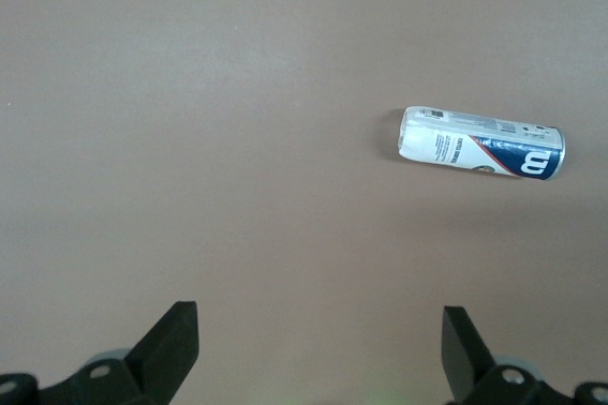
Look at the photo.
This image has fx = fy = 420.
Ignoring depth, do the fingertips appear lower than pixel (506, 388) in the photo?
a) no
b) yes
a)
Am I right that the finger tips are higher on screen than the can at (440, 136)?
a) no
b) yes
a)
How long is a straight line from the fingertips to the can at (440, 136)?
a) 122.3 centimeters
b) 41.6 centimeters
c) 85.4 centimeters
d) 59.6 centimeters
b)
